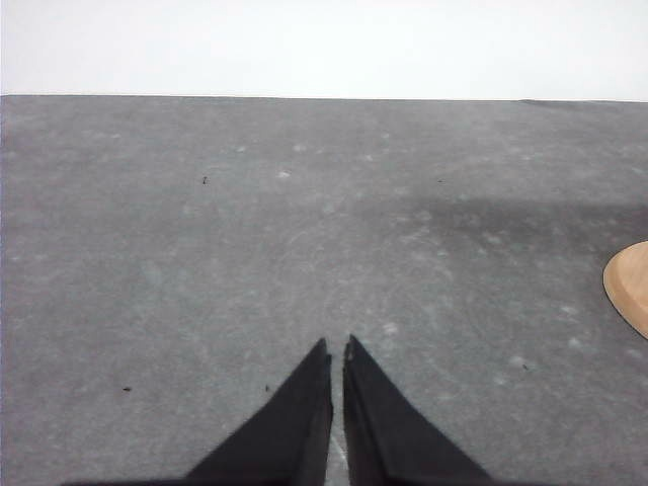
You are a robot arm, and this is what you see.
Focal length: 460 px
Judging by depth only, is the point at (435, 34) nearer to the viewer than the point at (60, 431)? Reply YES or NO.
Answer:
NO.
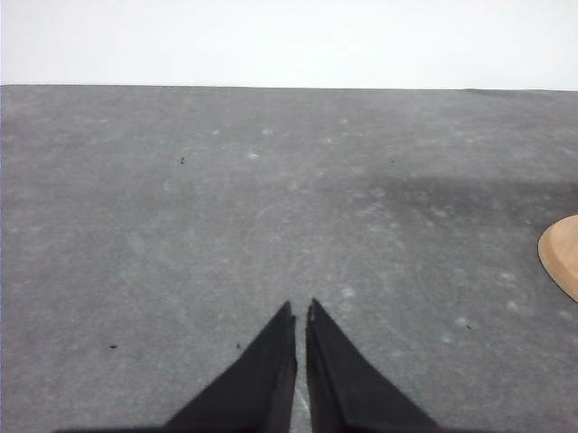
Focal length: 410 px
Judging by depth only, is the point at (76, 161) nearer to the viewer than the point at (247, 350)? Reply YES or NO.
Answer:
NO.
